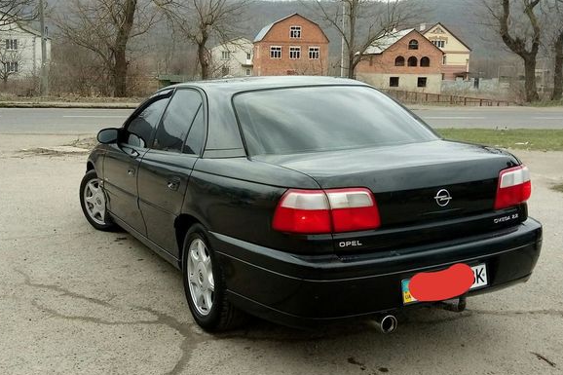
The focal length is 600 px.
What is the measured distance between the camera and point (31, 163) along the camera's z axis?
386 inches

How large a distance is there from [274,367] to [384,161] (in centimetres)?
122

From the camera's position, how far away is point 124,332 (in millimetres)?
3564

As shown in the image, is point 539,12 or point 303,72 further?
point 303,72

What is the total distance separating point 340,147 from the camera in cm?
350

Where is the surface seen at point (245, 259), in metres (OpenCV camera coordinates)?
(-0.18, 0.37, 3.10)

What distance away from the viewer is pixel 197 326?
3.66 meters

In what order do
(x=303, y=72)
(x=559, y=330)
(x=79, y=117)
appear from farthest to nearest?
1. (x=303, y=72)
2. (x=79, y=117)
3. (x=559, y=330)

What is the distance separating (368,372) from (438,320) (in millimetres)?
841

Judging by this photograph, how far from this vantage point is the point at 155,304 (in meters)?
4.01

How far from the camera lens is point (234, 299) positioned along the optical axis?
129 inches

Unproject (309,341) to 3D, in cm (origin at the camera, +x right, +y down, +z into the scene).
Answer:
(16, 88, 349)

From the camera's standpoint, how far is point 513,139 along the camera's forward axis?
13.6m

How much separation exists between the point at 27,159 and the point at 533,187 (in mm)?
8028

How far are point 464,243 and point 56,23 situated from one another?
32.9m

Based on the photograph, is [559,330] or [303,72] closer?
[559,330]

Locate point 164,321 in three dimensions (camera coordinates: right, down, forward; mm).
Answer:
(-730, 831, 3737)

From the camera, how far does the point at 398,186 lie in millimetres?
2979

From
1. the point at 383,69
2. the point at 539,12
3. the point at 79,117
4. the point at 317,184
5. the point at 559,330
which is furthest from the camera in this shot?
the point at 383,69

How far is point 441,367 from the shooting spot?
3.21m

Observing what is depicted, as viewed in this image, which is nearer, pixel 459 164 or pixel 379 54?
pixel 459 164

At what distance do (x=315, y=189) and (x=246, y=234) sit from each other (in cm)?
48

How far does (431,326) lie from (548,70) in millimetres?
60119
